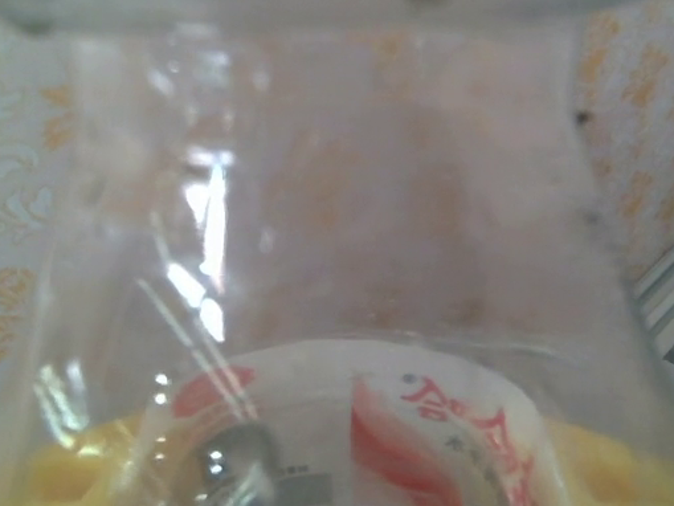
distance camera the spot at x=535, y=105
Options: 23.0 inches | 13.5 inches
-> 13.5 inches
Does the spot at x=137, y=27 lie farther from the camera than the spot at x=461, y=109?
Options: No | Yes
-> No
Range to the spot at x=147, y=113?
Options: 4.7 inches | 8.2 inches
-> 8.2 inches
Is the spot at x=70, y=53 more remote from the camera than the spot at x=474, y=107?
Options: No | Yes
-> No
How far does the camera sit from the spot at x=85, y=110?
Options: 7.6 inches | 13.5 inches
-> 7.6 inches
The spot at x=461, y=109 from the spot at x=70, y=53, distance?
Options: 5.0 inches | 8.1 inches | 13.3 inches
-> 8.1 inches
